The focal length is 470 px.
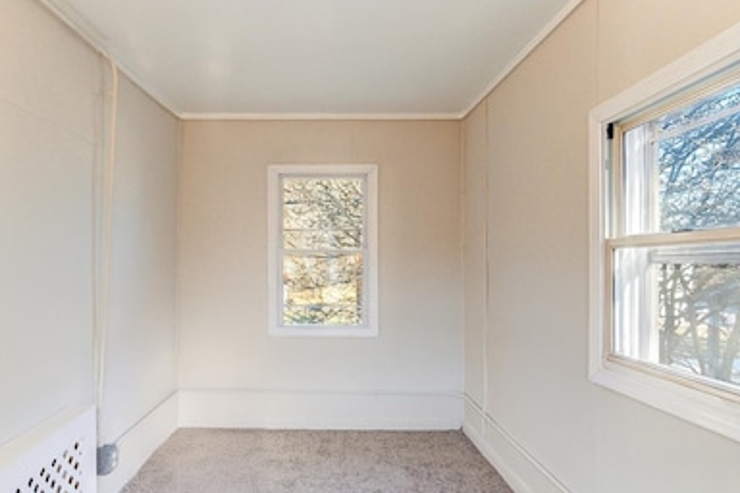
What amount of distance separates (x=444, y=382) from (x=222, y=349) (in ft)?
5.78

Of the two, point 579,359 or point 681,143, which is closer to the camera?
point 681,143

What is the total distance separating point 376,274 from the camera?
3.72m

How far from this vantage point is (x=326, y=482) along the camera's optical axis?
8.96 feet

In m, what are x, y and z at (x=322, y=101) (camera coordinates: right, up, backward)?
(-0.37, 1.04, -3.37)

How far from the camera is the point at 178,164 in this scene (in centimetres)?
351

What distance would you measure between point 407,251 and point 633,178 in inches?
76.2

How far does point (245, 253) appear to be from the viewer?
3624 millimetres

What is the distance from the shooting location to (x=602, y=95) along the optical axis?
202 cm

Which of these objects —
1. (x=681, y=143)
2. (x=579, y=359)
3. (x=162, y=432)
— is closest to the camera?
(x=681, y=143)

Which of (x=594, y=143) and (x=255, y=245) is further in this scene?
(x=255, y=245)

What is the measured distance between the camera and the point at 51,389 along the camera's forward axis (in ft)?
5.98

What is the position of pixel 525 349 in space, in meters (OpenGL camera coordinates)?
(0.82, -0.58, -2.70)

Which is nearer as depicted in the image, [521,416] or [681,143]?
[681,143]

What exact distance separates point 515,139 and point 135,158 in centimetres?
226

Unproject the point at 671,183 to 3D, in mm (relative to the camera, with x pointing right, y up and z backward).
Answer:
(1036, 215, -1813)

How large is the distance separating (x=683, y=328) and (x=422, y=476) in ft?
5.83

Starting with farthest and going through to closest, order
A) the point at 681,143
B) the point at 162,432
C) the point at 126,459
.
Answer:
the point at 162,432
the point at 126,459
the point at 681,143

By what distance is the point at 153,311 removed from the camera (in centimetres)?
301

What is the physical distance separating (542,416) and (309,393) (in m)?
1.79

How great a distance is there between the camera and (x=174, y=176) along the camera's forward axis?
3429 millimetres

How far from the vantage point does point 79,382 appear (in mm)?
2062

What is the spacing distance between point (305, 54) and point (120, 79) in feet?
3.52
